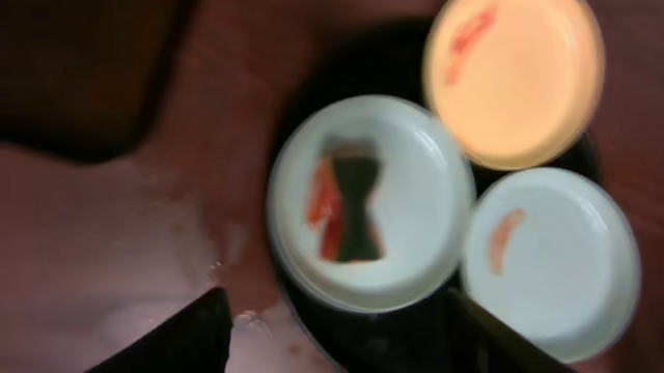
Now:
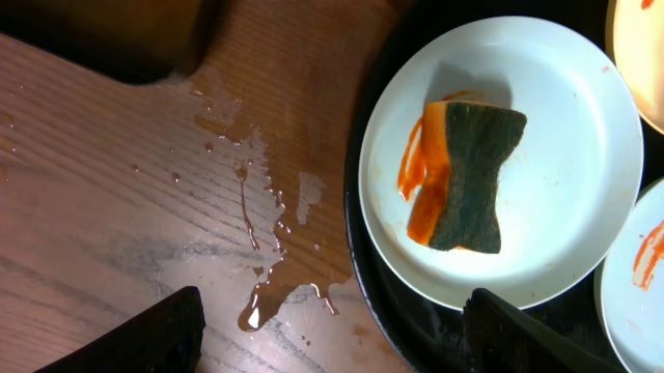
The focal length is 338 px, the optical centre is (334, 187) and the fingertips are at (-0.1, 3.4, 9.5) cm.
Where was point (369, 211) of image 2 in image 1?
[285, 245]
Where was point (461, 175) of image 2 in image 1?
[348, 207]
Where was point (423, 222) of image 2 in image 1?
[328, 244]
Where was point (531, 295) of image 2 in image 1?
[420, 293]
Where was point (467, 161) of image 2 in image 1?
[349, 196]
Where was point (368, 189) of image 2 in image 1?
[284, 227]
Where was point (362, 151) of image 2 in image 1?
[275, 200]
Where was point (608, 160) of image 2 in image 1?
[450, 184]
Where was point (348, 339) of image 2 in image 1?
[285, 358]
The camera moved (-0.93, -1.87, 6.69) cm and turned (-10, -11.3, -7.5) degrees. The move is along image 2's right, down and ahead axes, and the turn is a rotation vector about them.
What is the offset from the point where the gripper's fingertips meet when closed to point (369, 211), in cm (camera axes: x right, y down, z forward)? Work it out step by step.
Same point in image 1: (285, 245)
Lens distortion: small
Without the rotation = (285, 245) rotated by (10, 11.3, 7.5) degrees = (349, 183)
Shift in y = 183 - 211 = -28 px
Pixels from centre = 183 - 187 = -4 px
Depth = (focal length * move down - pixels from centre * move ahead) / shift = (338 * (-1.87) - (-4) * 6.69) / (-28) = (-632.06 - (-26.76)) / (-28) = -605.3 / (-28) = 21.6 cm
Right of the camera = (x - centre x) * depth / focal length = (369 - 334) * 21.6 / 338 = 2.2 cm
Down from the camera = (y - centre y) * depth / focal length = (211 - 187) * 21.6 / 338 = 1.5 cm
Offset = (right, down, depth) - fingertips = (2.2, 1.5, 21.6) - (-0.1, 3.4, 9.5) = (2.3, -1.9, 12.1) cm
Between the fingers? no
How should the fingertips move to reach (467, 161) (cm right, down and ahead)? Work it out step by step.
Same point in image 1: (349, 196)
Lens distortion: small
Without the rotation = (349, 196) rotated by (10, 11.3, 7.5) degrees = (420, 142)
Shift in x = 420 - 467 = -47 px
Pixels from centre = 420 - 334 = 86 px
Depth = (focal length * move right - pixels from centre * move ahead) / shift = (338 * (-0.93) - 86 * 6.69) / (-47) = (-314.34 - 575.34) / (-47) = -889.68 / (-47) = 18.9 cm
Right of the camera = (x - centre x) * depth / focal length = (467 - 334) * 18.9 / 338 = 7.4 cm
Down from the camera = (y - centre y) * depth / focal length = (161 - 187) * 18.9 / 338 = -1.5 cm
Offset = (right, down, depth) - fingertips = (7.4, -1.5, 18.9) - (-0.1, 3.4, 9.5) = (7.5, -4.9, 9.4) cm
Between the fingers? no
